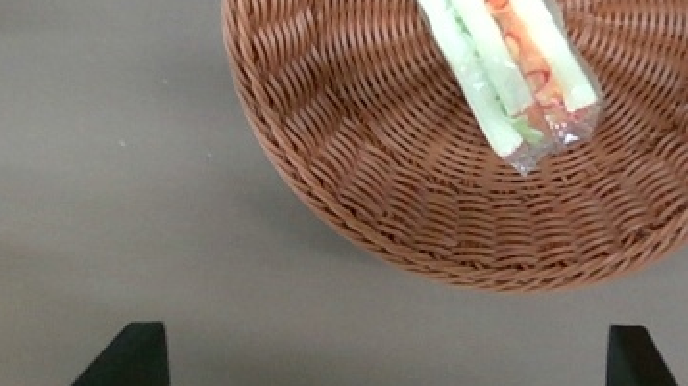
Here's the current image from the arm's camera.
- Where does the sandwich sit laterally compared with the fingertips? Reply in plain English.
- Close to 0.032 m right.
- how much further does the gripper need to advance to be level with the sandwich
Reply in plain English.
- Approximately 0.165 m.
